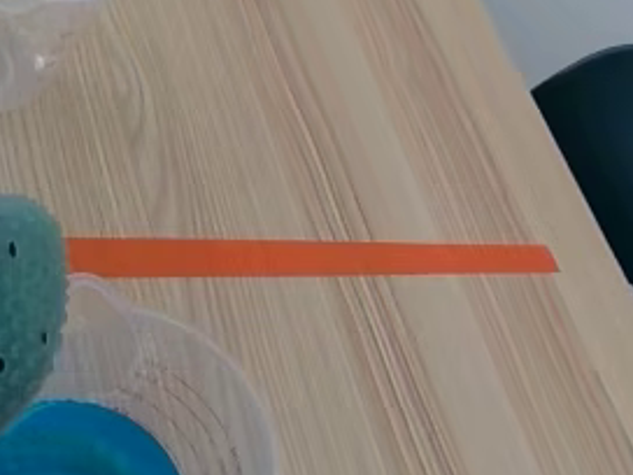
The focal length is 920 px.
From where this photo was taken, how far away is point (457, 357)? Answer in cm. Answer in JSON.
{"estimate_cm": 47.0}

depth check: point (359, 459) beyond point (541, 261)? Answer in JSON.
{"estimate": false}

What's the distance to point (531, 306) from the camera position? Answer in cm. Answer in JSON.
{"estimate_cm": 52.3}

Where along the depth axis is point (215, 259), counting from the camera? Answer in cm. Answer in JSON.
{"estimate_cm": 42.7}

depth of point (420, 275)
Answer in cm. Answer in JSON.
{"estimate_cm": 48.9}

So how far away from us is point (317, 261) in this picture? Answer in cm. Answer in JSON.
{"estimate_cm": 45.7}

